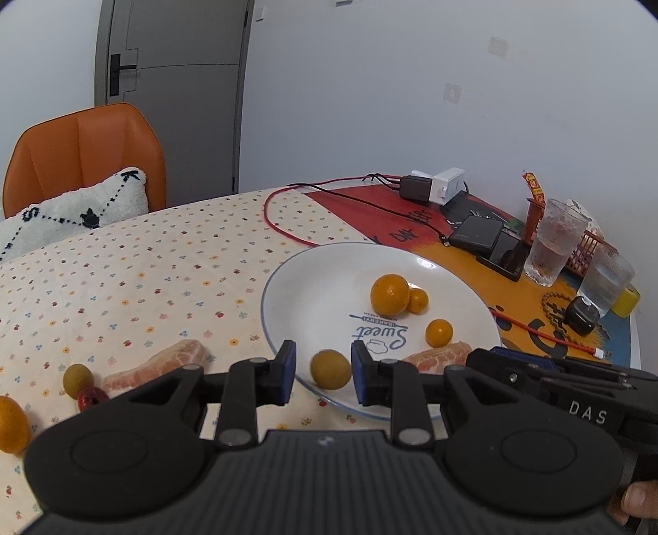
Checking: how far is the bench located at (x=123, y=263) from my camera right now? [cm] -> 30.2 cm
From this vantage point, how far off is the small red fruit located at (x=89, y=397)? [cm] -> 14.9 cm
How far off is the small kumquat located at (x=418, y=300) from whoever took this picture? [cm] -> 28.2 cm
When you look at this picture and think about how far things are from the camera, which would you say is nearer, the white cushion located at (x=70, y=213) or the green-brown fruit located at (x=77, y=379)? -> The green-brown fruit
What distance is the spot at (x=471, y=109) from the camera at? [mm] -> 658 mm
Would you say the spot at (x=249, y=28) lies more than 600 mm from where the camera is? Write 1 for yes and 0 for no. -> 1
